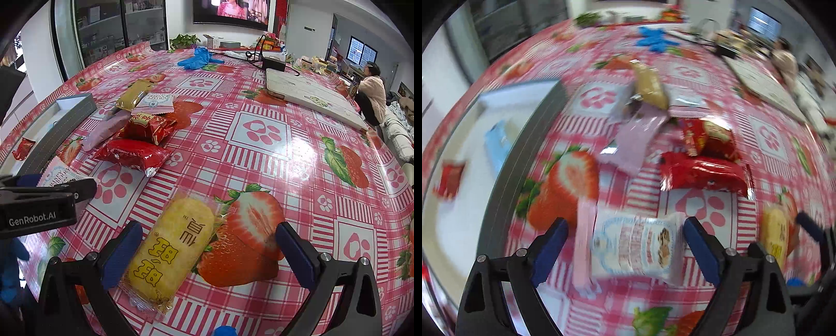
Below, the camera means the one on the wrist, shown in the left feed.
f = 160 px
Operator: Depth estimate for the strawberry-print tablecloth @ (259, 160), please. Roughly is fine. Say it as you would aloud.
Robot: one hundred fifty-two millimetres
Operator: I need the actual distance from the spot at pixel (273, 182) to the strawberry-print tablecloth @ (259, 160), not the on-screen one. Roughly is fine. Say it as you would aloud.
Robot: twenty-seven millimetres
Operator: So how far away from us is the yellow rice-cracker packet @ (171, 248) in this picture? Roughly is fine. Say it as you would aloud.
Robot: ninety millimetres
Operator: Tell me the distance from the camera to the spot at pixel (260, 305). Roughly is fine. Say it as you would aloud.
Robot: seventy-nine millimetres
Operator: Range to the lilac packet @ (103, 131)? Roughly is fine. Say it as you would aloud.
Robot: one hundred sixty-two millimetres
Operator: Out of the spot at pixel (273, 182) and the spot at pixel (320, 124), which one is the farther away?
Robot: the spot at pixel (320, 124)
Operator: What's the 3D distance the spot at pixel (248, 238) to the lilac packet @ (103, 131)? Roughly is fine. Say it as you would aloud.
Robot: one hundred ninety-eight millimetres
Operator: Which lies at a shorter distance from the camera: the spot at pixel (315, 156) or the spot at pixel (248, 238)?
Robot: the spot at pixel (248, 238)
